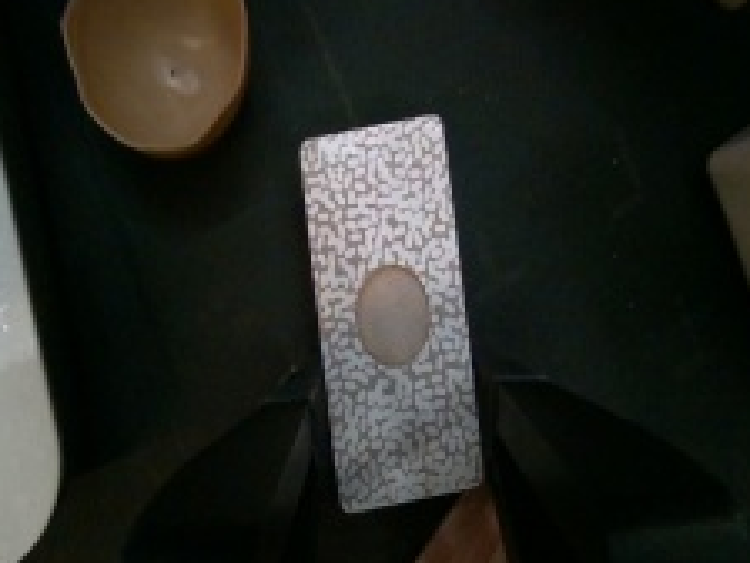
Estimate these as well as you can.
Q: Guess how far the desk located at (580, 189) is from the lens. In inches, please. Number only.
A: 6.1
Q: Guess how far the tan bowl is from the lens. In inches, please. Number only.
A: 5.4
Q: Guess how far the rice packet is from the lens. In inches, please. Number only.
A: 4.8
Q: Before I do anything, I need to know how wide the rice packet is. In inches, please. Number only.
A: 1.3
